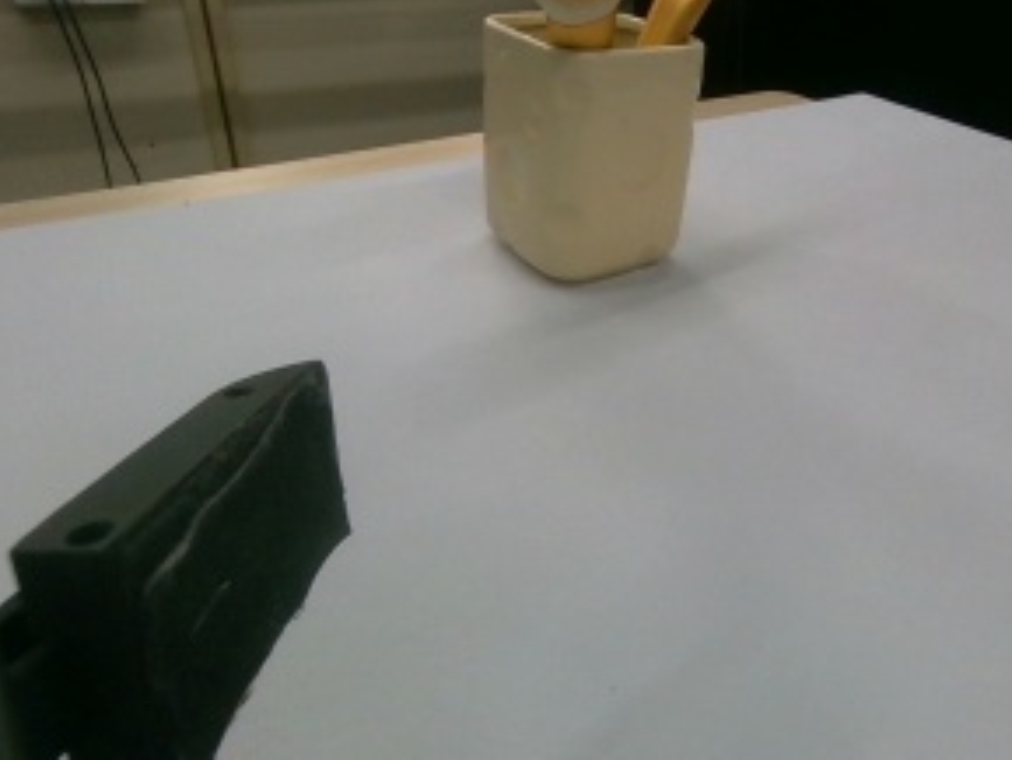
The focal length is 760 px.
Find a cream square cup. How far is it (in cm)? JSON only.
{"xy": [586, 110], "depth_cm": 31.4}
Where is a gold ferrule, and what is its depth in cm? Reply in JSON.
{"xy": [681, 1], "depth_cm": 32.7}
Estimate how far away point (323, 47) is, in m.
1.462
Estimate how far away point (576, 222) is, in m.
0.342
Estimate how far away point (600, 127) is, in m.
0.321
